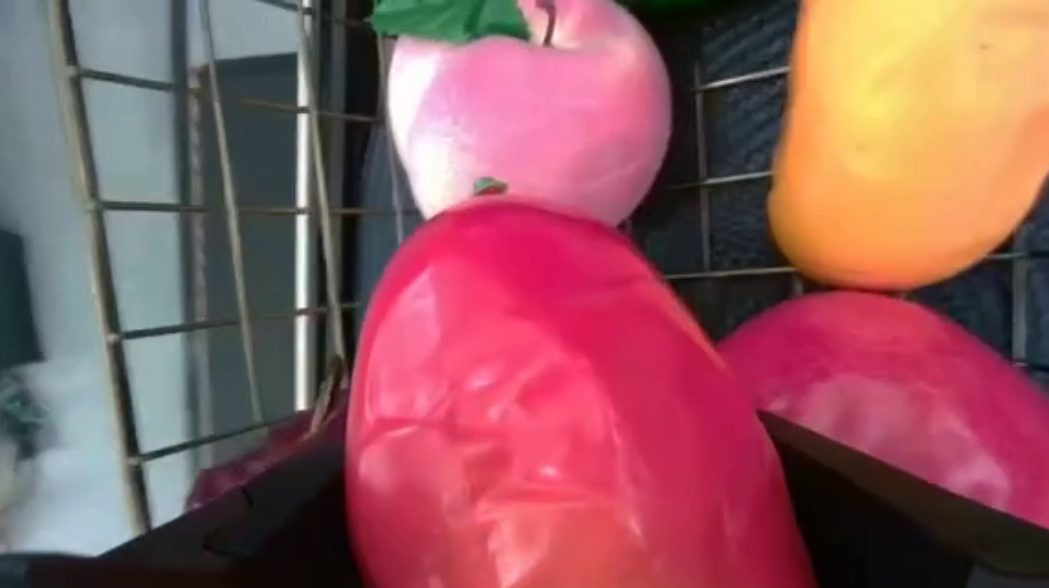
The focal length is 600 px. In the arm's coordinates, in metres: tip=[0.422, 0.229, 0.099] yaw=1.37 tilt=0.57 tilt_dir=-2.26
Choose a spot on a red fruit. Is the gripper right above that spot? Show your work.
Red fruit: pixel (556, 457)
Spot straight below the gripper: (562, 439)
Gap right in the picture ≈ 0.016 m
Gap up in the picture ≈ 0.009 m (measured parallel to the ground, though from here the point appears below the landing spot)
Picture right, in the arm's axes = (cos(yaw), sin(yaw)) = (cos(1.37), sin(1.37)) = (0.199, 0.980)
Picture up, in the arm's axes = (-sin(yaw), cos(yaw)) = (-0.980, 0.199)
Move = gap right * picture right + gap up * picture up = 0.016 * (0.199, 0.980) + 0.009 * (-0.980, 0.199) = (-0.006, 0.017) m
New position = tip + move = (0.422, 0.229) + (-0.006, 0.017) = (0.416, 0.246) m
Distance to move = sqrt((-0.006)^2 + 0.017^2) = 0.018 m
Lined up (within 0.02 m)? 0.018 < 0.02, so yes
